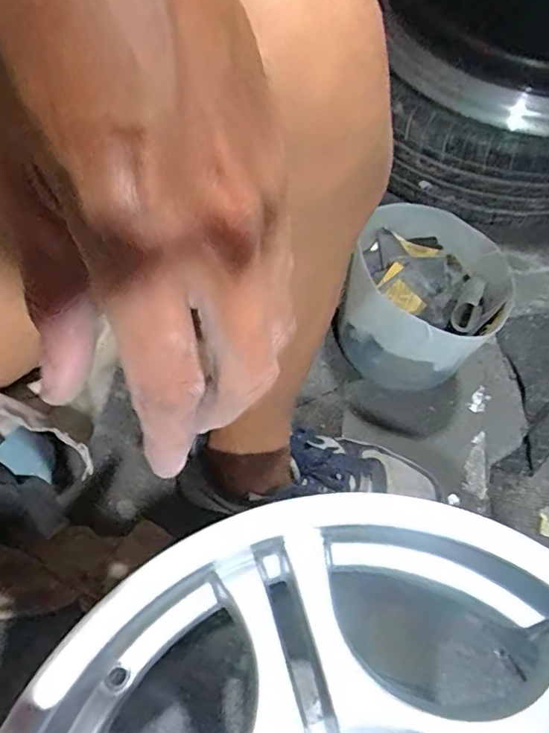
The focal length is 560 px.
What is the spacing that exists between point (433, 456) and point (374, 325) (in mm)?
176

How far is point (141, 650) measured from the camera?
383 millimetres

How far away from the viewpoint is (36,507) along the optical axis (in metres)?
0.50

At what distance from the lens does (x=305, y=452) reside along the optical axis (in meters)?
0.53

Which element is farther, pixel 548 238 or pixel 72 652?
pixel 548 238

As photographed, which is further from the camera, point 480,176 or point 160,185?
point 480,176

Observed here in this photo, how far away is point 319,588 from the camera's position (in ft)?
1.23

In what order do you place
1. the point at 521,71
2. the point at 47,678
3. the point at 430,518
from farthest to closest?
the point at 521,71, the point at 430,518, the point at 47,678

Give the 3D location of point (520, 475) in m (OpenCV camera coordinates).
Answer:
(0.280, 0.125, 0.632)

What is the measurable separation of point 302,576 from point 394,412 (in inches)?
12.76

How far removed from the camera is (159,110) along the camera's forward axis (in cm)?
13.2

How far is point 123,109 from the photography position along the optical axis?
0.13 metres

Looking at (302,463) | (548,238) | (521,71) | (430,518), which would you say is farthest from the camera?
(548,238)

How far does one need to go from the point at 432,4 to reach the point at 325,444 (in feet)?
2.12

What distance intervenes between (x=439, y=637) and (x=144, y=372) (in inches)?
20.46

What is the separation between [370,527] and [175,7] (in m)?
0.34

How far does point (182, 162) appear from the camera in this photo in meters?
0.13

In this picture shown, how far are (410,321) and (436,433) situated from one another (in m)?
0.18

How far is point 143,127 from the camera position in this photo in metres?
0.13

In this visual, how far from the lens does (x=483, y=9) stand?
66.3cm

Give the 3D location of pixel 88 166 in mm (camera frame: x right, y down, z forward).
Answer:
(-42, -45, 128)

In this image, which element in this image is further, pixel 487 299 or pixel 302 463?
pixel 487 299

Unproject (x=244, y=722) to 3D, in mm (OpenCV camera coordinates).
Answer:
(-27, 322, 500)
